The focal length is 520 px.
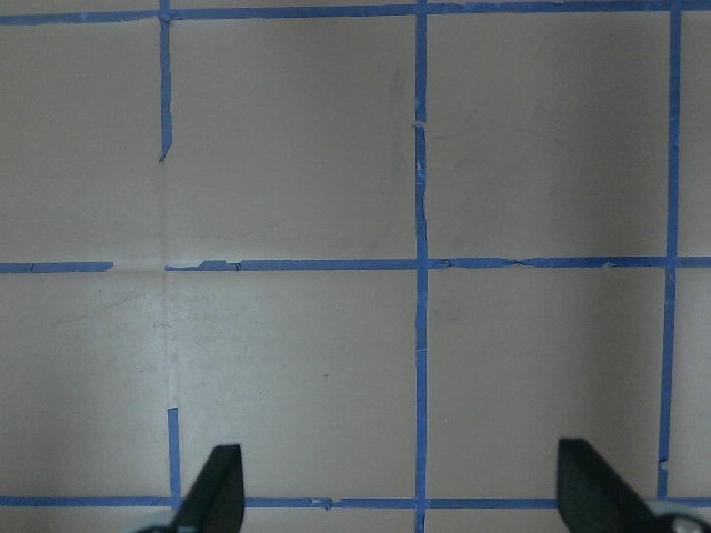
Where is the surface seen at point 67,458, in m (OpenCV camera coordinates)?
(-0.296, 0.195, 0.524)

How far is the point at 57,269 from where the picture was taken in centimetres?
51.0

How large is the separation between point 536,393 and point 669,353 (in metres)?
0.135

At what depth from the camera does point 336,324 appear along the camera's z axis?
0.509 m

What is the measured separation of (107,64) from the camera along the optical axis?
1.626 ft

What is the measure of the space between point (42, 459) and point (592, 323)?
1.866 ft

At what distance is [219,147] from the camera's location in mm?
499

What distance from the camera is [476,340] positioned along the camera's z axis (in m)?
0.506

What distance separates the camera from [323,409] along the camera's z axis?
0.515m

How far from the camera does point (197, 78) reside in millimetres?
494

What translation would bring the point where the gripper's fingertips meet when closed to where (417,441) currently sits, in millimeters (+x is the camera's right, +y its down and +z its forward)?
(47, 117, 355)

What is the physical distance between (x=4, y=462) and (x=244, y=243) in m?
0.338

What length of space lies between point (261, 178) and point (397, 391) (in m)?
0.248

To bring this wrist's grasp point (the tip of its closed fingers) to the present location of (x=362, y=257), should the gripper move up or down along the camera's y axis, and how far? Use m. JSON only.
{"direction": "up", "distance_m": 0.067}

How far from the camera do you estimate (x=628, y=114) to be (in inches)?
19.17

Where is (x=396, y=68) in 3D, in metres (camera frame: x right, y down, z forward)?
(0.036, -0.188, 0.489)

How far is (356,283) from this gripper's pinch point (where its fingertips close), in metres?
0.348

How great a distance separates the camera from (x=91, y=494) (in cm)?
52.6

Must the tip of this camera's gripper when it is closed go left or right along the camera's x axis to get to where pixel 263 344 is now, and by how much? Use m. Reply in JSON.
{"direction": "left", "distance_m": 0.105}

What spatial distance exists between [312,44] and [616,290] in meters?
0.374

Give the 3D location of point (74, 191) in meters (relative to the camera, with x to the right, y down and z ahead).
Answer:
(-0.277, -0.074, 0.505)

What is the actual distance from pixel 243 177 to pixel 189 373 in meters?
0.202
